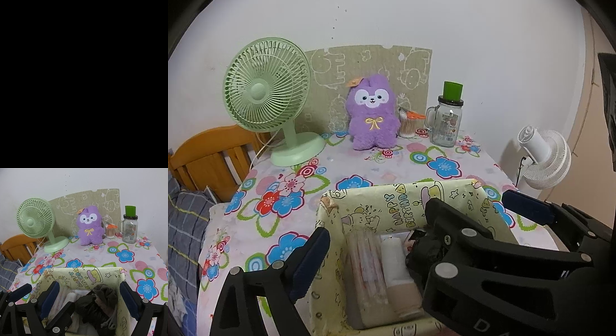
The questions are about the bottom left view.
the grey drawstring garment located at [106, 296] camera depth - 6.3 in
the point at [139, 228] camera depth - 18.7 in
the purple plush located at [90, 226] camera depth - 16.7 in
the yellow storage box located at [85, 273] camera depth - 7.6 in
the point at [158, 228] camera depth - 16.9 in
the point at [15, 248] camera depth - 30.1 in
